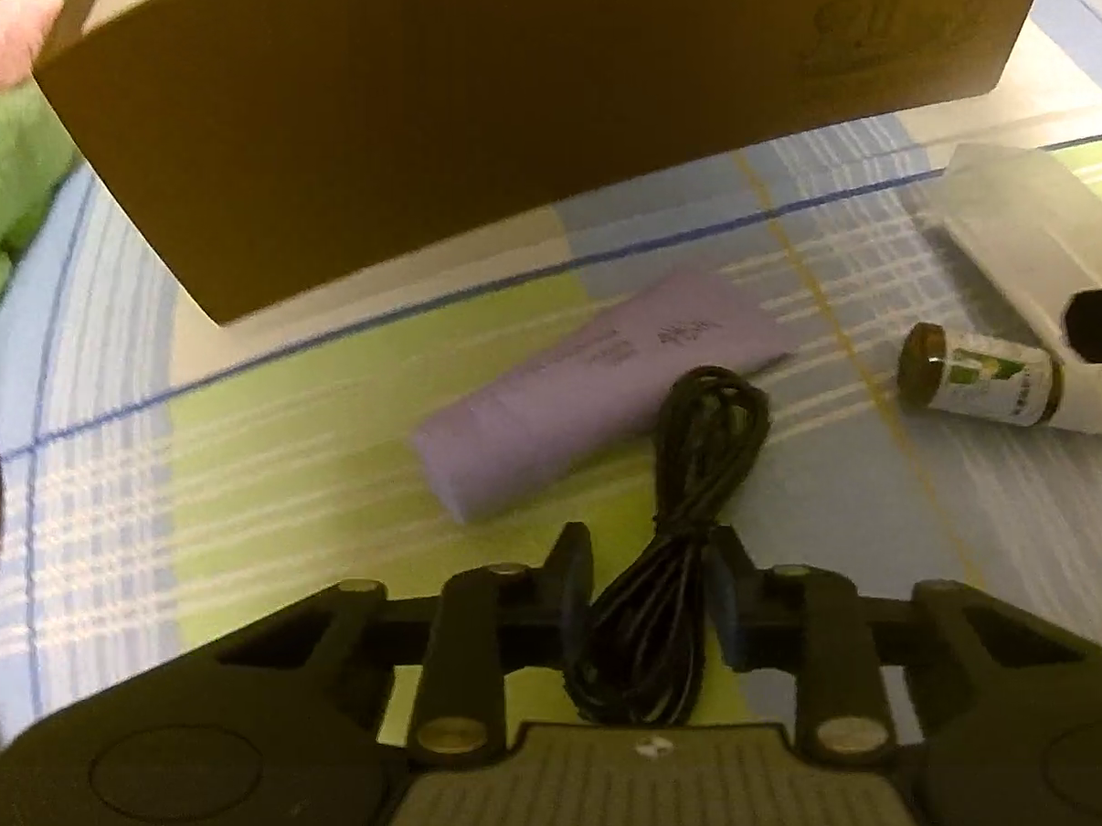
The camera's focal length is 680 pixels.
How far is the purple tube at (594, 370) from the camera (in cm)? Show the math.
True span: about 3.2 cm
Endpoints: (574, 331), (630, 437)
Span in the image = sqrt((630 - 574)^2 + (437 - 331)^2) = 120 px
Distance from the camera = focal length * true span / span in the image = 680 * 3.2 / 120 = 18.1 cm
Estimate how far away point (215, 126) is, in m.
0.14
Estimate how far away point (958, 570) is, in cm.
16.6
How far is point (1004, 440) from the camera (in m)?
0.18
